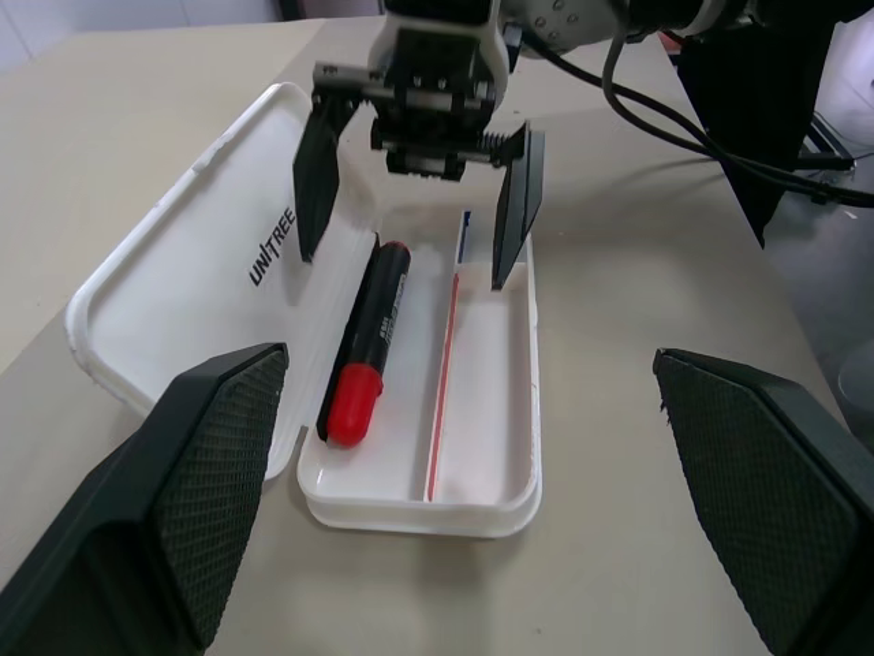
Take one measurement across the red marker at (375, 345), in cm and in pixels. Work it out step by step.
Real size ≈ 1.6 cm
Edges: (354, 339), (388, 349)
Size in pixels = √((388 − 354)² + (349 − 339)²) = 35 px
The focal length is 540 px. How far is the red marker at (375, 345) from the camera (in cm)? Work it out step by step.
Depth = focal length × real size ÷ size in pixels = 540 × 1.6 ÷ 35 = 24.7 cm
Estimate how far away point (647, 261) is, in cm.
28.4
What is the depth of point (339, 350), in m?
0.246
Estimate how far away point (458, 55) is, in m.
0.215
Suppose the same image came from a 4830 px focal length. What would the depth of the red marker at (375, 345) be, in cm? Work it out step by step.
Depth = focal length × real size ÷ size in pixels = 4830 × 1.6 ÷ 35 = 220.8 cm
